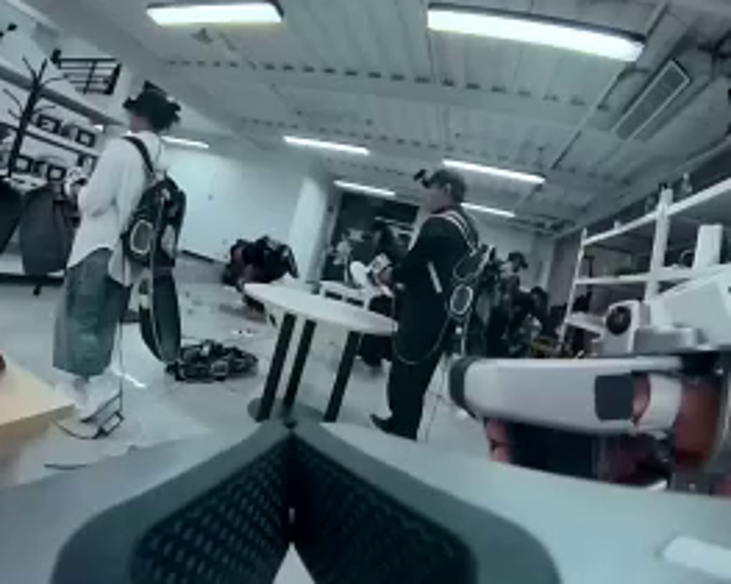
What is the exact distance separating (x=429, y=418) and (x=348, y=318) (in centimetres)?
137.3

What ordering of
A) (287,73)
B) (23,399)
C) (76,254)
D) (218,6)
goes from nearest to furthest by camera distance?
(23,399) < (76,254) < (218,6) < (287,73)

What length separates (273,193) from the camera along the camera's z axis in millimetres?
4753

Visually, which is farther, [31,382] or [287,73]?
[287,73]

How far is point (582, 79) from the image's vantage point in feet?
9.563

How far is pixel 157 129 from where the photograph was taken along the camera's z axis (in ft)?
5.478

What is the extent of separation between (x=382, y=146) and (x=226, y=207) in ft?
6.784

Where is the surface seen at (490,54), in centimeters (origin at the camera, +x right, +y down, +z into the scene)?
(101.7, -176.5, 288.6)

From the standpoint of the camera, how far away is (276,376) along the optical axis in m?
2.342

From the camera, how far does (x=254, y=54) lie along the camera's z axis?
3.644 metres

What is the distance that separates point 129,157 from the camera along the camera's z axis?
1.524 m

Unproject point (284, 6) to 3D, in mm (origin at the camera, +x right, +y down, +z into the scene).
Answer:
(-550, -2151, 2674)

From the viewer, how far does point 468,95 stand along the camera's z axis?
3.578 m

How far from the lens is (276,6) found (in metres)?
2.192

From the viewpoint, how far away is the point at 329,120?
473.7 cm

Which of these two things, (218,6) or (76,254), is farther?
(218,6)

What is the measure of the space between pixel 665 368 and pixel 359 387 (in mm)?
3446

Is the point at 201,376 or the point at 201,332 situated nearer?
the point at 201,376

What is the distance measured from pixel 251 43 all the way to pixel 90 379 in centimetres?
327.6

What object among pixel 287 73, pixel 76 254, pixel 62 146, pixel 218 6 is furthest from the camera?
pixel 287 73

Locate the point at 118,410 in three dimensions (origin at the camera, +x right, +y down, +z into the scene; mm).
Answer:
(-1191, 629, 1855)

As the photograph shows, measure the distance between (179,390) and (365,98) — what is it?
11.205 ft

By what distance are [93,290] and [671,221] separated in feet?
10.932
